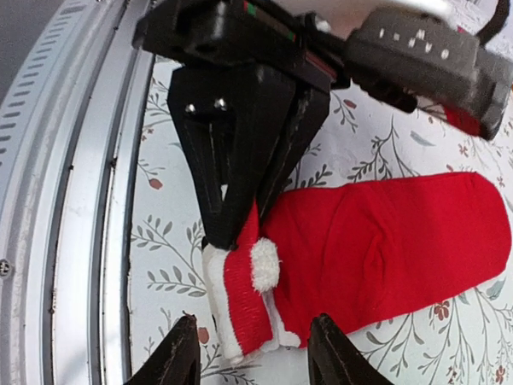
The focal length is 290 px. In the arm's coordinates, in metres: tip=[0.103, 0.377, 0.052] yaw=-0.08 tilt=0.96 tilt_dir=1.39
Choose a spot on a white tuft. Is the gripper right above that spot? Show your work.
White tuft: pixel (265, 261)
Spot straight below the gripper: (251, 327)
Offset right in the picture ≈ 0.005 m
Offset up in the picture ≈ 0.025 m
Picture right, in the arm's axes = (cos(yaw), sin(yaw)) = (cos(-0.08), sin(-0.08)) = (0.997, -0.080)
Picture up, in the arm's axes = (-sin(yaw), cos(yaw)) = (0.080, 0.997)
Move = offset right · picture right + offset up · picture up = 0.005 · (0.997, -0.080) + 0.025 · (0.080, 0.997) = (0.007, 0.025) m
New position = tip + move = (0.103, 0.377) + (0.007, 0.025) = (0.110, 0.402) m
Length of the move = √(0.007² + 0.025²) = 0.026 m
Lined up (within 0.02 m)? 0.026 ≥ 0.02, so no
